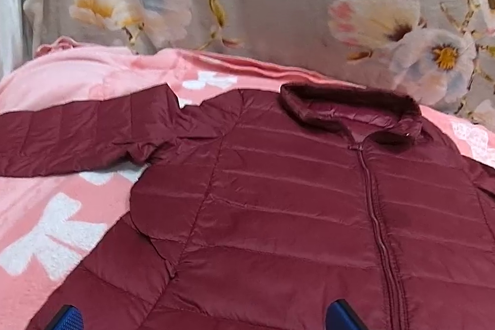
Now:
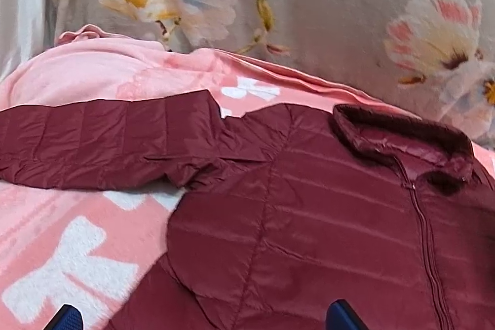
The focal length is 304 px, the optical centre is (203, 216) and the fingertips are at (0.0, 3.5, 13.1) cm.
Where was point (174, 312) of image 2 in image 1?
[132, 252]
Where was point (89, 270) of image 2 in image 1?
[67, 231]
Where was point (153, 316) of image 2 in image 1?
[115, 256]
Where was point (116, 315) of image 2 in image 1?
[86, 257]
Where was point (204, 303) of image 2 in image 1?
[157, 244]
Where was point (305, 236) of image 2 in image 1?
[247, 190]
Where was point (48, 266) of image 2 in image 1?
[34, 231]
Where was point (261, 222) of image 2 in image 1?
[209, 182]
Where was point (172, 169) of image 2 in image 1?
[134, 148]
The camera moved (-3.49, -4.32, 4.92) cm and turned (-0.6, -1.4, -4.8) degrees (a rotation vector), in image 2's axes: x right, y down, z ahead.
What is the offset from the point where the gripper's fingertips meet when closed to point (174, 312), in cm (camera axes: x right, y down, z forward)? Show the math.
Match in image 1: (132, 252)
Lens distortion: small
Corrected for the turn = (132, 252) rotated by (0.6, 1.4, 4.8) degrees = (137, 243)
Disparity in y = 243 - 312 = -69 px
Pixels from centre = 243 - 216 = 27 px
Depth = (focal length × move down - pixels from centre × move ahead) / disparity = (304 × (-4.32) - 27 × 4.92) / (-69) = (-1313.28 - 132.84) / (-69) = -1446.12 / (-69) = 21.0 cm
Right of the camera ≈ -2.1 cm
Down from the camera ≈ 6.9 cm
From the fingertips = (right, down, depth) - fingertips = (-2.1, 6.9, 21.0) - (0.0, 3.5, 13.1) = (-2.1, 3.4, 7.9) cm
Is that point where the fingertips would close? no
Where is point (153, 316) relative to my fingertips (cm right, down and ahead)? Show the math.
Match in image 1: (115, 256)
Lens distortion: small
Corrected for the turn = (115, 256) rotated by (0.6, 1.4, 4.8) degrees = (120, 245)
Disparity in y = 245 - 316 = -71 px
Pixels from centre = 245 - 216 = 29 px
Depth = (focal length × move down - pixels from centre × move ahead) / disparity = (304 × (-4.32) - 29 × 4.92) / (-71) = (-1313.28 - 142.68) / (-71) = -1455.96 / (-71) = 20.5 cm
Right of the camera ≈ -3.5 cm
Down from the camera ≈ 7.1 cm
From the fingertips = (right, down, depth) - fingertips = (-3.5, 7.1, 20.5) - (0.0, 3.5, 13.1) = (-3.5, 3.6, 7.4) cm
Is that point where the fingertips would close? no
